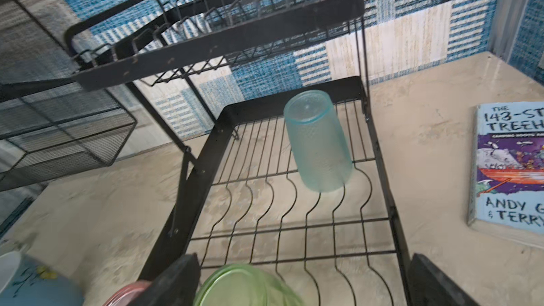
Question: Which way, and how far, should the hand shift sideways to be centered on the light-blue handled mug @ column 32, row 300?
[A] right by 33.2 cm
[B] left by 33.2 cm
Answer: B

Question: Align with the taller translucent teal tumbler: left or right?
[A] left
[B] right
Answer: B

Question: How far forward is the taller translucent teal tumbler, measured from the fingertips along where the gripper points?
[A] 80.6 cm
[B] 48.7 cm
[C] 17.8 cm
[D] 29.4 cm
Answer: C

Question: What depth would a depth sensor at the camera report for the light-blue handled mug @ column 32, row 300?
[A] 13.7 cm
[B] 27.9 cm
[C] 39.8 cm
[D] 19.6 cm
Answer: B

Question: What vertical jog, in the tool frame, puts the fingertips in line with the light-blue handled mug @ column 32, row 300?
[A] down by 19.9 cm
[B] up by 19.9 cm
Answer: A

